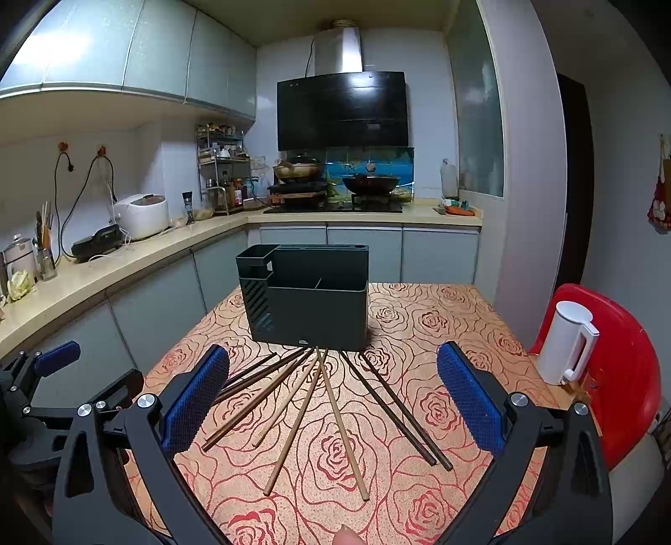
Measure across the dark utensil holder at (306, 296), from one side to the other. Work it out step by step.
True size ≈ 17.0 cm
Opposite edges: (301, 345), (302, 245)
Size in pixels = √((302 - 301)² + (345 - 245)²) = 100 px
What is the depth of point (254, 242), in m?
1.35
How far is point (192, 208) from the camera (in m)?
1.25
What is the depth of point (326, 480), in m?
0.20
